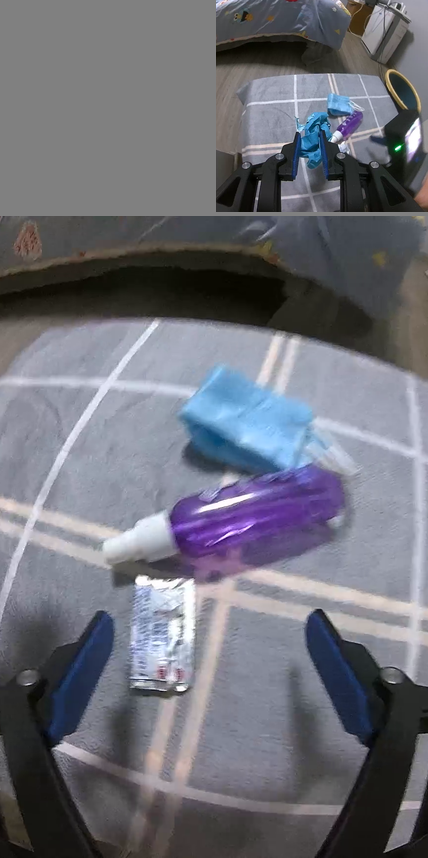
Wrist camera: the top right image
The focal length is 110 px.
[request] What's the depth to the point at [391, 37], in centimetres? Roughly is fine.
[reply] 75 centimetres
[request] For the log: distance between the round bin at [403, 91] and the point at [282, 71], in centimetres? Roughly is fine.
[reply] 75 centimetres
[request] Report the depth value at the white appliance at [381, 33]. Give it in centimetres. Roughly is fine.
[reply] 77 centimetres
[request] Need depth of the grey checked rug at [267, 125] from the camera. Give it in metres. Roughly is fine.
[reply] 0.25 metres
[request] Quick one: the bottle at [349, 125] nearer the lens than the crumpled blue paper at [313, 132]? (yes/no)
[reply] no
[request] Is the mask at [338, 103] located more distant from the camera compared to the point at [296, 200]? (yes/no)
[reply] yes
